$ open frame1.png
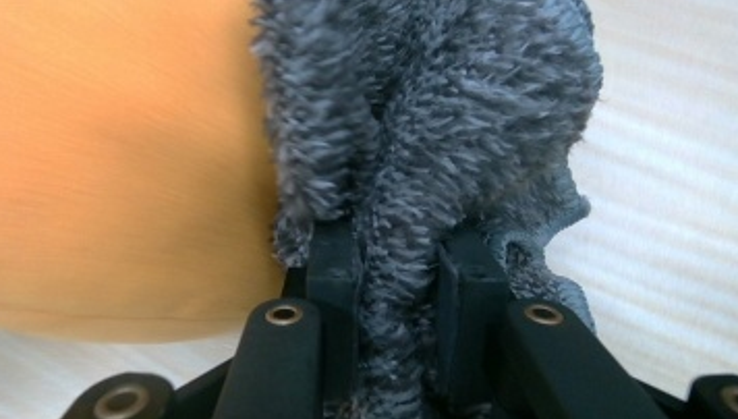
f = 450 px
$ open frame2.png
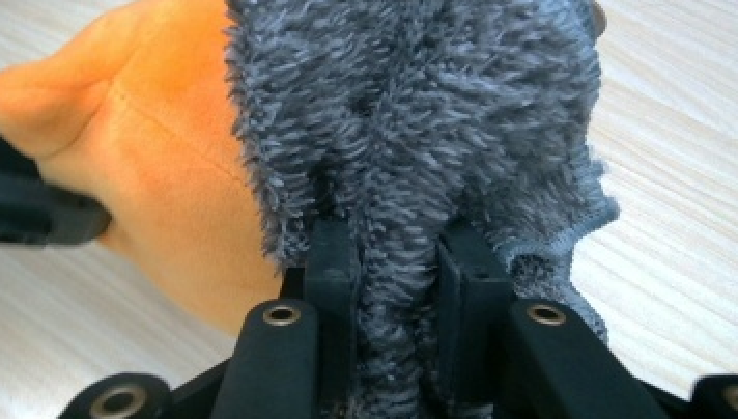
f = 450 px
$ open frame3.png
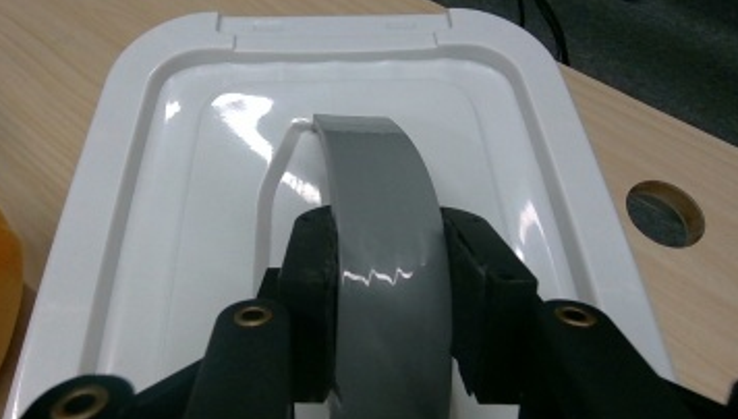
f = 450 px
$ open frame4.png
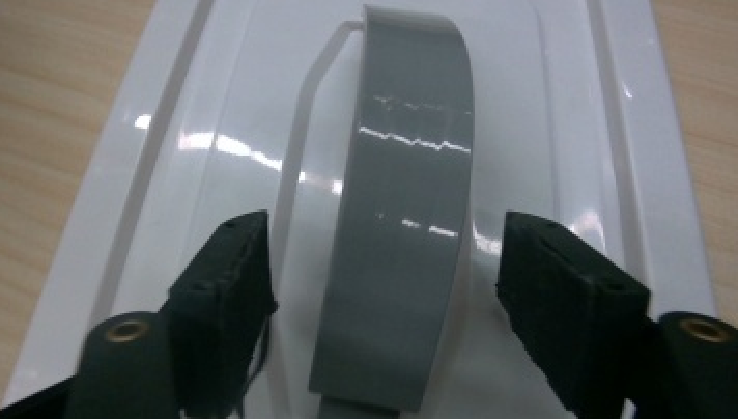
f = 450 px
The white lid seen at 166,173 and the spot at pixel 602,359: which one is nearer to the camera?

the spot at pixel 602,359

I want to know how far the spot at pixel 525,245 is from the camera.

about 8.8 centimeters

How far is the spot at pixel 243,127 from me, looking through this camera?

about 14.9 centimeters

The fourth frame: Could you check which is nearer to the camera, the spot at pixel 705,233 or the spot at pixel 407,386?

the spot at pixel 407,386

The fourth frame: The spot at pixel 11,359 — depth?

about 12.0 centimeters

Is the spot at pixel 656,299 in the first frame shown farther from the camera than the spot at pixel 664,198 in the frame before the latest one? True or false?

false

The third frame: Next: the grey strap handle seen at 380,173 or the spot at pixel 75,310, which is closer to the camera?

the grey strap handle seen at 380,173

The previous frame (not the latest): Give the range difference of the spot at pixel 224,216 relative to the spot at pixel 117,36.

about -16.3 centimeters

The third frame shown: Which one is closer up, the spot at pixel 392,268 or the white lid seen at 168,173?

the spot at pixel 392,268

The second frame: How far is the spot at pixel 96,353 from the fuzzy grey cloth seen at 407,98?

about 18.0 centimeters

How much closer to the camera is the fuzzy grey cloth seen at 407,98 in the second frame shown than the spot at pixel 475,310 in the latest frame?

4.0 centimeters

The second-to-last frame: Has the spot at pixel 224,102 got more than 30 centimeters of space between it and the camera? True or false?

false

